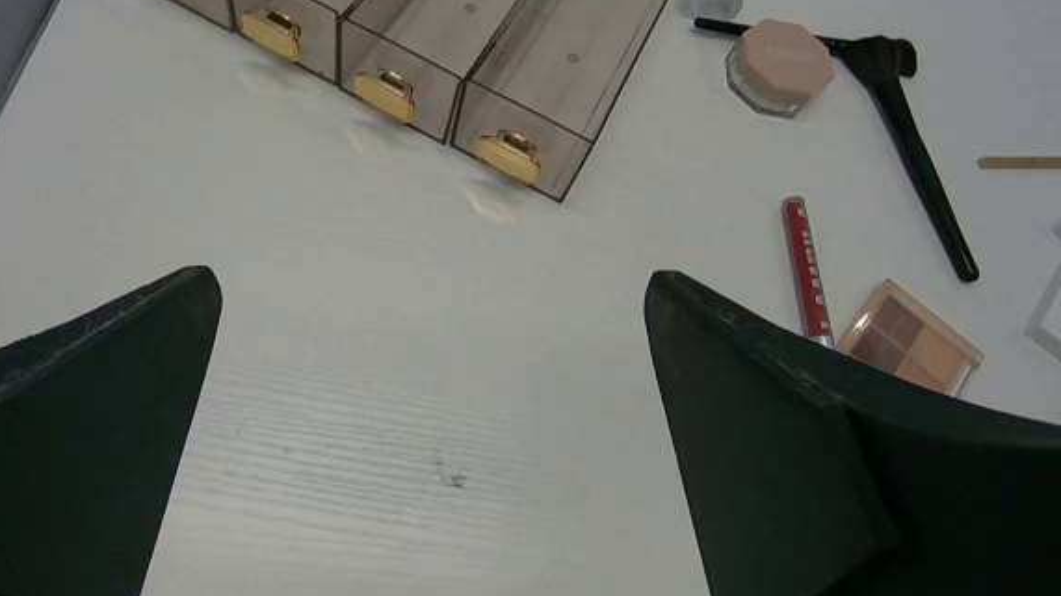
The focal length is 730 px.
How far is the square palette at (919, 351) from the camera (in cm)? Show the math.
True span ~ 7.0 cm
Edges: (859, 311), (966, 382)
Span in the image = sqrt((966 - 859)**2 + (382 - 311)**2) = 128 px
Depth = focal length * true span / span in the image = 730 * 7.0 / 128 = 39.9 cm
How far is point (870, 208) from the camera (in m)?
0.470
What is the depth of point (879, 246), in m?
0.456
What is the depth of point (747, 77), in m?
0.486
